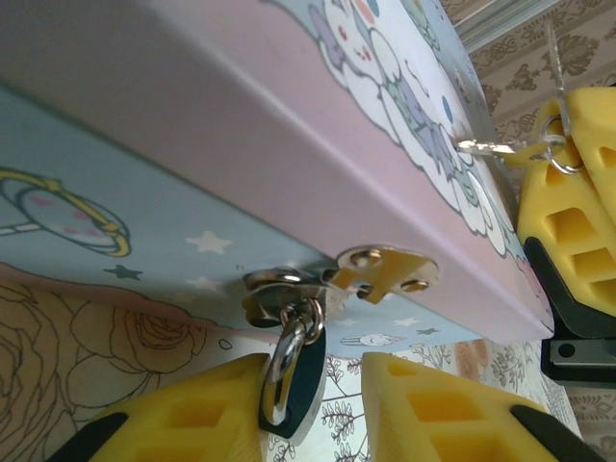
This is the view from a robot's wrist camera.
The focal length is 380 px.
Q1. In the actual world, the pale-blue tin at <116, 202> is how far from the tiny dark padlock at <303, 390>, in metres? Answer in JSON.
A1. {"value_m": 0.053}

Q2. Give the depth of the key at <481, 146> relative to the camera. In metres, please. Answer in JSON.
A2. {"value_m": 0.088}

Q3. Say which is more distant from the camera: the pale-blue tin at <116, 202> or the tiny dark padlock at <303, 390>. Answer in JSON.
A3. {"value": "tiny dark padlock"}

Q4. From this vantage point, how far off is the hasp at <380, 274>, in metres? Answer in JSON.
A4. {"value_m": 0.062}

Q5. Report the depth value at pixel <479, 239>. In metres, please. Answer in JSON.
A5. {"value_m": 0.071}

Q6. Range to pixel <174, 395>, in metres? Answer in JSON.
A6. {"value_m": 0.070}

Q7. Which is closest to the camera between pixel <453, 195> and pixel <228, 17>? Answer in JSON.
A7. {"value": "pixel <228, 17>"}

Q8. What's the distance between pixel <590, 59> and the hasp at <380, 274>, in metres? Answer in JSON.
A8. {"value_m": 0.678}

